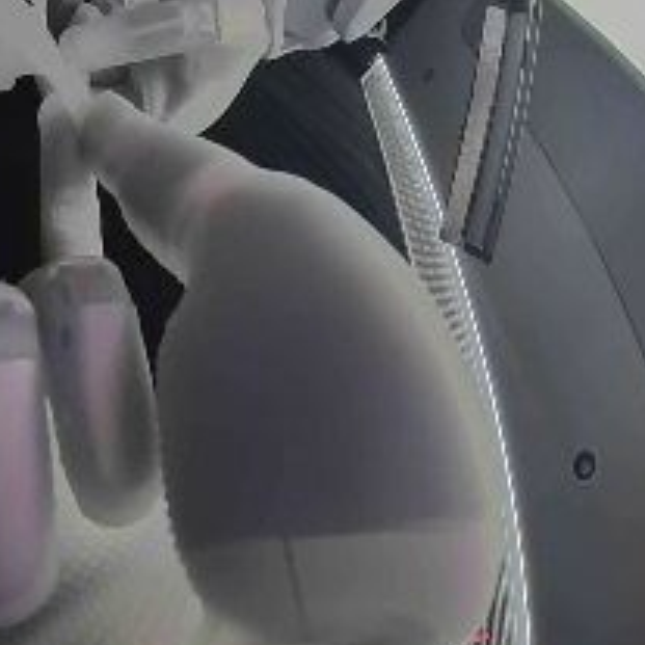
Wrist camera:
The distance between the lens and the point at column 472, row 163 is 0.779 m.
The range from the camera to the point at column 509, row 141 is 0.717 m.
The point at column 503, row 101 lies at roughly 0.720 m from the camera.
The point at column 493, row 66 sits 0.730 m from the camera.
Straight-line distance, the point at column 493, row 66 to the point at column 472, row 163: 0.149 m.
